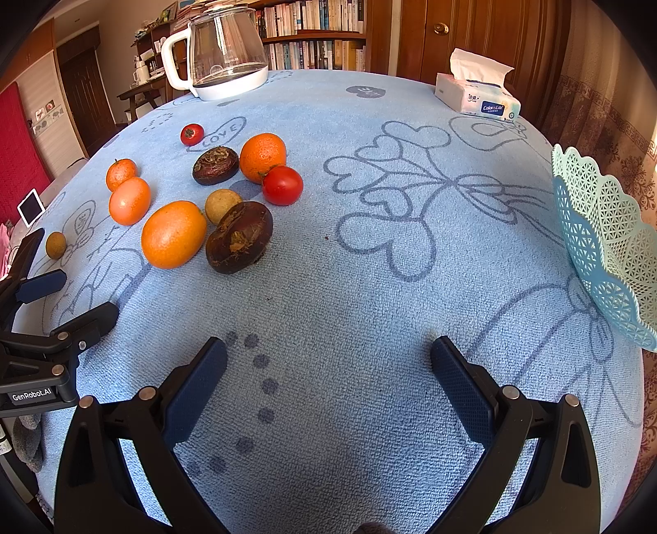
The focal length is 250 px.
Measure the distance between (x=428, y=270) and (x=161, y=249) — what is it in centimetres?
15.1

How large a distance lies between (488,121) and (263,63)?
406 mm

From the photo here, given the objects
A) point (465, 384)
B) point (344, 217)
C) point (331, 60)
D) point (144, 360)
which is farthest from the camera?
point (331, 60)

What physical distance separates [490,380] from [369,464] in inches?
2.27

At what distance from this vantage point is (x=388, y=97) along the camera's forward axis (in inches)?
11.97

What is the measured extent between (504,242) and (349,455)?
0.163 meters

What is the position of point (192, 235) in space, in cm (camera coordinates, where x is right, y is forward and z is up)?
(-7.7, 13.0, 2.0)

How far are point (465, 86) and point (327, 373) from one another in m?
0.406

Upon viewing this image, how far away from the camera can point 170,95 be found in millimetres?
1386

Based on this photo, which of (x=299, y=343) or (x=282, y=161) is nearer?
(x=299, y=343)

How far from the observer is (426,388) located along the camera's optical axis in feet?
0.320

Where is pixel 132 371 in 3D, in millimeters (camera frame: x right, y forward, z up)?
(-105, 98, -55)

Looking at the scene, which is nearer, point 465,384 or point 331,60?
point 465,384

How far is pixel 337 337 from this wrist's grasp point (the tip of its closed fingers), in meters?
0.016

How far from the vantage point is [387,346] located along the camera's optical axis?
11.0 centimetres

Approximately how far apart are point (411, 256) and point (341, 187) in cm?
7.5

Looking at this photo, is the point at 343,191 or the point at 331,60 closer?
the point at 343,191

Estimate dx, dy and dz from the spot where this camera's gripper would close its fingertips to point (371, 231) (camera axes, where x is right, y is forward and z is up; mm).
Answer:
(27, 22, 60)

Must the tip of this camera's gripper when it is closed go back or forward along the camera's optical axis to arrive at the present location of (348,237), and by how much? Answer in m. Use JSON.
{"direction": "forward", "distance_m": 0.020}

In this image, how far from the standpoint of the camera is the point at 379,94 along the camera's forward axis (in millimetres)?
313

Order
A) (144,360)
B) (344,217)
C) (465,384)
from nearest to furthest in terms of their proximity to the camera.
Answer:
1. (465,384)
2. (144,360)
3. (344,217)

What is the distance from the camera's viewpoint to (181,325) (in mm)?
117

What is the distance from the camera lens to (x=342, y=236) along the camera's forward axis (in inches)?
5.90

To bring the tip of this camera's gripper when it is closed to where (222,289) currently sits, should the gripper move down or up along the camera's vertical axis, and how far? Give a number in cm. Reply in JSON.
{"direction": "up", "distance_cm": 2.5}

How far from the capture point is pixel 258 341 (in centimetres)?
11.4

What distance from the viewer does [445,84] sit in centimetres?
29.5

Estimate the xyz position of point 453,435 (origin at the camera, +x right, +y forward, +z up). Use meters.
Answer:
(0.056, 0.083, -0.073)
